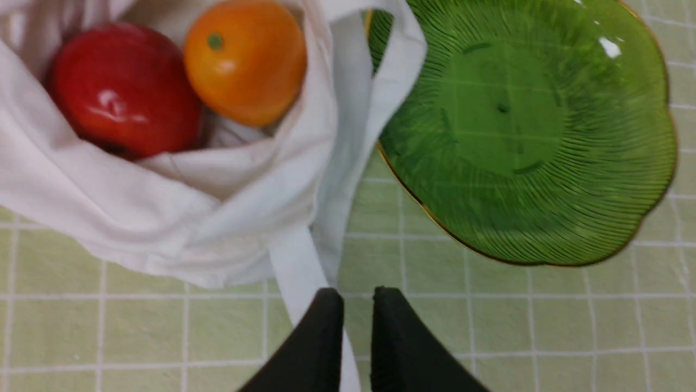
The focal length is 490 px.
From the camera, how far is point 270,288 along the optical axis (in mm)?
317

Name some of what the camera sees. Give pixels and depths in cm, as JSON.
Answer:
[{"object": "bag strap", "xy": [293, 273], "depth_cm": 24.7}]

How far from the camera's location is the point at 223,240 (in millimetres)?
254

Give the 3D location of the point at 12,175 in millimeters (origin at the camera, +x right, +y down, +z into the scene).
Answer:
(-160, -13, 234)

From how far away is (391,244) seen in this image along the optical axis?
343 millimetres

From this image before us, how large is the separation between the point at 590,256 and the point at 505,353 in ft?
0.29

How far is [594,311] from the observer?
37.0 cm

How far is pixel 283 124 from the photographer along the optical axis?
0.27m

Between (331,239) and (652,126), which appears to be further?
(652,126)

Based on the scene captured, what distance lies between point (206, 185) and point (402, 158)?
0.14m

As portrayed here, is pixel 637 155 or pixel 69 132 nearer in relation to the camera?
pixel 69 132

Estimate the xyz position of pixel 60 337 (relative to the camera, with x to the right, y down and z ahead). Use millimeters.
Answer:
(-167, 78, 284)

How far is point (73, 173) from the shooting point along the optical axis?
0.23 meters

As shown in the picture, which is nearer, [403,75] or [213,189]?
[213,189]

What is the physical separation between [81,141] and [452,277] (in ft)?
0.80

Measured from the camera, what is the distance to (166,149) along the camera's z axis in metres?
0.26

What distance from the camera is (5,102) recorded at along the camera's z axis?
21.9cm

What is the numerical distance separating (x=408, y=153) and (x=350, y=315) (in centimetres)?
12.0
